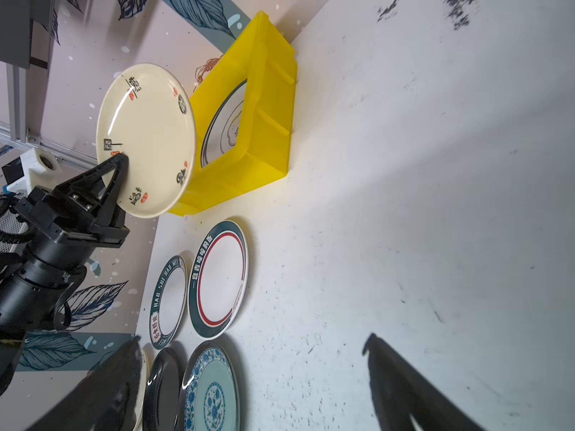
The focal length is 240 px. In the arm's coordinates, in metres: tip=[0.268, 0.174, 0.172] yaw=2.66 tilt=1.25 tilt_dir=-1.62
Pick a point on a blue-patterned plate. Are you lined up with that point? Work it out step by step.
Blue-patterned plate: pixel (209, 397)
Where the gripper would land, going straight down: (420, 360)
Offset right in the image ≈ -0.286 m
Offset up in the image ≈ -0.031 m
Image right, in the arm's axes = (cos(yaw), sin(yaw)) = (cos(2.66), sin(2.66)) = (-0.886, 0.463)
Image up, in the arm's axes = (-sin(yaw), cos(yaw)) = (-0.463, -0.886)
Move = offset right × image right + offset up × image up = -0.286 × (-0.886, 0.463) + (-0.031) × (-0.463, -0.886) = (0.268, -0.105) m
Target = tip + move = (0.268, 0.174) + (0.268, -0.105) = (0.536, 0.069) m
Length of the move = √(0.268² + (-0.105)²) = 0.288 m
Lined up (within 0.02 m)? 0.288 ≥ 0.02, so no
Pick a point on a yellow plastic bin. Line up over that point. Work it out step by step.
Yellow plastic bin: pixel (257, 60)
Where the gripper would land, going straight down: (420, 360)
Offset right in the image ≈ -0.050 m
Offset up in the image ≈ 0.337 m
Image right, in the arm's axes = (cos(yaw), sin(yaw)) = (cos(2.66), sin(2.66)) = (-0.886, 0.463)
Image up, in the arm's axes = (-sin(yaw), cos(yaw)) = (-0.463, -0.886)
Move = offset right × image right + offset up × image up = -0.050 × (-0.886, 0.463) + 0.337 × (-0.463, -0.886) = (-0.112, -0.322) m
Target = tip + move = (0.268, 0.174) + (-0.112, -0.322) = (0.156, -0.148) m
Length of the move = √((-0.112)² + (-0.322)²) = 0.341 m
Lined up before moving (within 0.02 m)? 0.341 ≥ 0.02, so no
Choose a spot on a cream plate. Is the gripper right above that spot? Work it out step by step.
Cream plate: pixel (147, 128)
Where the gripper would land, going straight down: (420, 360)
Offset right in the image ≈ -0.132 m
Offset up in the image ≈ 0.212 m
Image right, in the arm's axes = (cos(yaw), sin(yaw)) = (cos(2.66), sin(2.66)) = (-0.886, 0.463)
Image up, in the arm's axes = (-sin(yaw), cos(yaw)) = (-0.463, -0.886)
Move = offset right × image right + offset up × image up = -0.132 × (-0.886, 0.463) + 0.212 × (-0.463, -0.886) = (0.019, -0.249) m
Target = tip + move = (0.268, 0.174) + (0.019, -0.249) = (0.287, -0.075) m
Length of the move = √(0.019² + (-0.249)²) = 0.250 m
Lined up (within 0.02 m)? 0.250 ≥ 0.02, so no
